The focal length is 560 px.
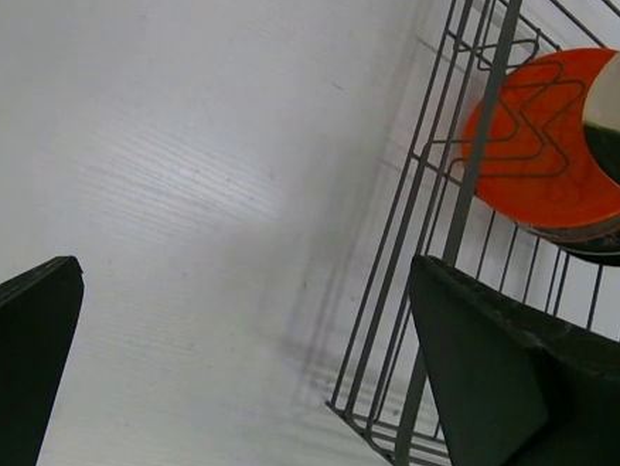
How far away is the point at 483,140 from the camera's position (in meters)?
0.334

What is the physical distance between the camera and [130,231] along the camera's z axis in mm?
328

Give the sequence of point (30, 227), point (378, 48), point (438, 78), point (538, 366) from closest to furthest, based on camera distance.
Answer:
point (538, 366), point (30, 227), point (378, 48), point (438, 78)

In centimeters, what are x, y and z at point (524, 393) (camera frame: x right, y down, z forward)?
(3.3, 2.5, 9.0)

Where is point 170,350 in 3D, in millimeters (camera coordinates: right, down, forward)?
(-87, 73, 342)

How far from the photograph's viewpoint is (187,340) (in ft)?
1.143

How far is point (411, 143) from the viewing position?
0.449 meters

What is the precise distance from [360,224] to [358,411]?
13.9 centimetres

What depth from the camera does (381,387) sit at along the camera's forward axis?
422 mm

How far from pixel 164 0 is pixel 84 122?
0.314 ft

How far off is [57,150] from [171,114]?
7.4 centimetres

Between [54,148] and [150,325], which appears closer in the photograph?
[54,148]

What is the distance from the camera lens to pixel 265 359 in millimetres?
379

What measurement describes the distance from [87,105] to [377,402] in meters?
0.287

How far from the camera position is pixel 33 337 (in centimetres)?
11.7

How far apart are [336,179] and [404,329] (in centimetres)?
13.0

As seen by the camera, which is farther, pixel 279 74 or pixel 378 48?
pixel 378 48

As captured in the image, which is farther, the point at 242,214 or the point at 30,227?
the point at 242,214

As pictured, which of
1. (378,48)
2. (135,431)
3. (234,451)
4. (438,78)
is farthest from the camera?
(438,78)

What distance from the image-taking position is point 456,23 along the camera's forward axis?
480 millimetres

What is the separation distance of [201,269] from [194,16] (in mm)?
165

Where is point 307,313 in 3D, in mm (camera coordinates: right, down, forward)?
(-2, 57, 397)

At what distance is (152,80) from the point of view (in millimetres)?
333
